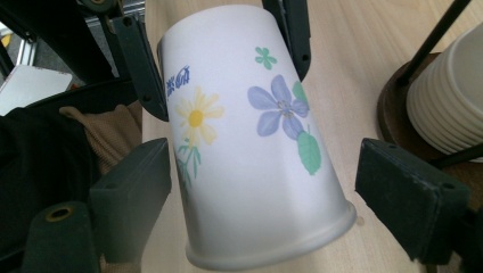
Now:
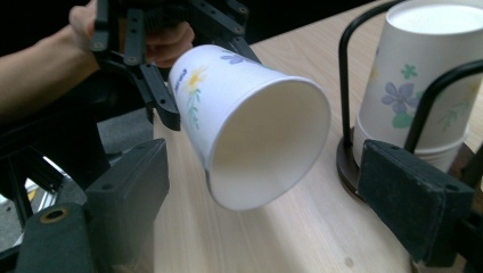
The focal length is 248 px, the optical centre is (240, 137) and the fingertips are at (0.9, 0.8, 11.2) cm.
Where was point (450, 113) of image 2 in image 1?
out of view
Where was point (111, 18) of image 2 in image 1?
out of view
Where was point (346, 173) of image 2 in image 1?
[389, 121]
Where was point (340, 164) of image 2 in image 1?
[383, 105]
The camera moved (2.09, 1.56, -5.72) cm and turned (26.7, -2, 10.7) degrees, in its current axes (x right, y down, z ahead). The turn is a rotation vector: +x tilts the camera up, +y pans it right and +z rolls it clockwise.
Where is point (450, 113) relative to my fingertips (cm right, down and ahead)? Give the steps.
Same point in image 1: out of view, so can't triangulate
Depth by eye ≈ 14.7 cm
Right of the camera ≈ 12.6 cm
Down from the camera ≈ -1.4 cm
Offset = (right, down, depth) − fingertips = (12.6, -1.4, 14.7) − (0.9, 0.8, 11.2) = (11.7, -2.2, 3.5) cm
Between the fingers? no
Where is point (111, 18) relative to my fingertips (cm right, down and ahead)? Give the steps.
Same point in image 1: out of view, so can't triangulate
Depth by eye ≈ 15.9 cm
Right of the camera = (x − centre x) × depth / focal length = (111 − 240) × 15.9 / 248 = -8.3 cm
Down from the camera = (y − centre y) × depth / focal length = (18 − 137) × 15.9 / 248 = -7.6 cm
Offset = (right, down, depth) − fingertips = (-8.3, -7.6, 15.9) − (0.9, 0.8, 11.2) = (-9.2, -8.4, 4.7) cm
Between the fingers? no
